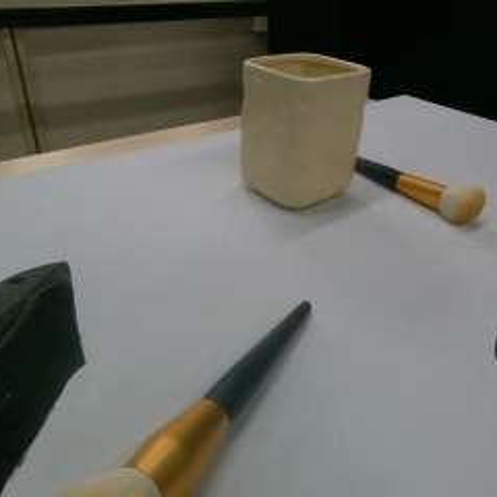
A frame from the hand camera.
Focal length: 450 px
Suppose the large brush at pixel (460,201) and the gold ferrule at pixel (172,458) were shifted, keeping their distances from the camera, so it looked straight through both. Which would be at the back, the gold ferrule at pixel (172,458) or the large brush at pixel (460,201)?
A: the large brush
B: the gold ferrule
A: the large brush
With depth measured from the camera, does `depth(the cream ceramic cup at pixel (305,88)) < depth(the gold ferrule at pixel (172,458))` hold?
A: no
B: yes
A: no
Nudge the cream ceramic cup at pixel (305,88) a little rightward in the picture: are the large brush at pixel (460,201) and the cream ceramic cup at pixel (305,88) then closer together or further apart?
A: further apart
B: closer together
B: closer together
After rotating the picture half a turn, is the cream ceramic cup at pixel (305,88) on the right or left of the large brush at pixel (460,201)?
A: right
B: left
A: right
